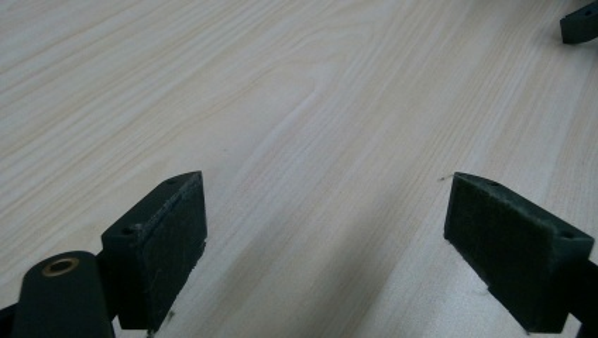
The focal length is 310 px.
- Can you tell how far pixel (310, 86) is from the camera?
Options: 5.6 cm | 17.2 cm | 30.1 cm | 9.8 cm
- 17.2 cm
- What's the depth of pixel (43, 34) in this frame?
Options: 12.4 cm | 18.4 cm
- 18.4 cm
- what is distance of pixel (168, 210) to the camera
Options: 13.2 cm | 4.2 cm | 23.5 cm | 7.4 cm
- 7.4 cm
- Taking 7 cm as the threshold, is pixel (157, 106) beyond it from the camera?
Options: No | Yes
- Yes
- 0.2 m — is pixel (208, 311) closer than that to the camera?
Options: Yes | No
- Yes
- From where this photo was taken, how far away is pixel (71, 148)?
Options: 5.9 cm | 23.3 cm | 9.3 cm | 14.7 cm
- 14.7 cm
